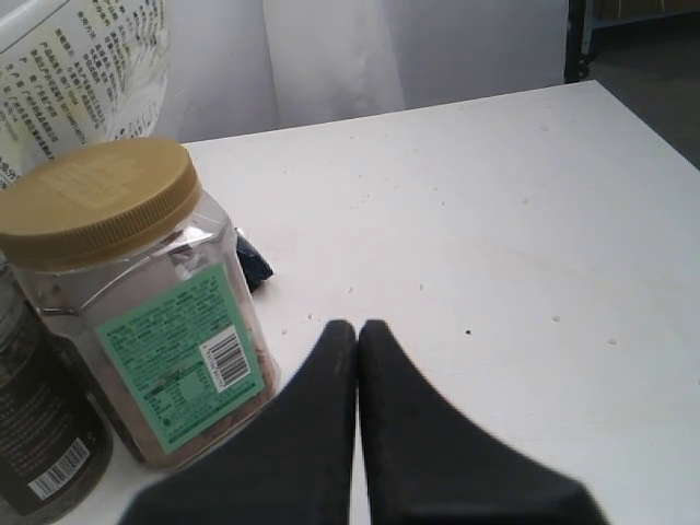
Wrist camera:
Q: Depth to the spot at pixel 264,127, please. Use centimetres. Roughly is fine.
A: 83cm
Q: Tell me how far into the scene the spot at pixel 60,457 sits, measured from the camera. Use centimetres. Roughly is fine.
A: 28cm
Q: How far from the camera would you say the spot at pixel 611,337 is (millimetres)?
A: 336mm
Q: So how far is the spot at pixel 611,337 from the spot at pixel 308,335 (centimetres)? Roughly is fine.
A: 19cm
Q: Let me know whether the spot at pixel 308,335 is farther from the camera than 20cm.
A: yes
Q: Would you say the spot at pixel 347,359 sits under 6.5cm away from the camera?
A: no
